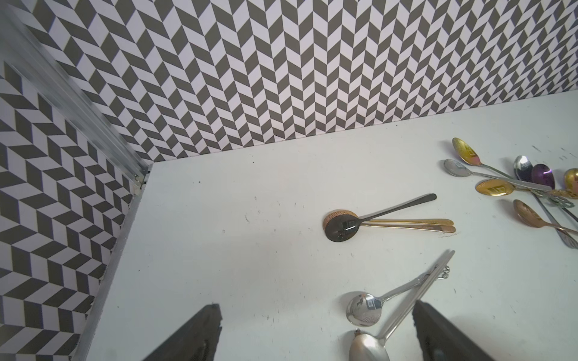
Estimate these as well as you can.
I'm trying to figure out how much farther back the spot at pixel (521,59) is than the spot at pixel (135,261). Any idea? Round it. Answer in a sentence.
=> Relative to the spot at pixel (135,261), the spot at pixel (521,59) is further back by 13 centimeters.
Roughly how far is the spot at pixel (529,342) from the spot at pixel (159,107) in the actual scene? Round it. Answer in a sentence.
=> A string stretched from the spot at pixel (529,342) to the spot at pixel (159,107) would measure 65 centimeters.
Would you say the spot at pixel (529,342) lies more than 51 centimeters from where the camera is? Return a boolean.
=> false
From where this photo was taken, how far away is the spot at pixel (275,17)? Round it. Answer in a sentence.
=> From the viewpoint of this photo, the spot at pixel (275,17) is 32 centimeters away.
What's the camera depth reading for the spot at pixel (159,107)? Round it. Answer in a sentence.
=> The distance between the lens and the spot at pixel (159,107) is 38 centimeters.
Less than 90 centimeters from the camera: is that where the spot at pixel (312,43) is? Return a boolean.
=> true
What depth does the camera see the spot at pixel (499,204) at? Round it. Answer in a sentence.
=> Measured from the camera, the spot at pixel (499,204) is 35 centimeters away.
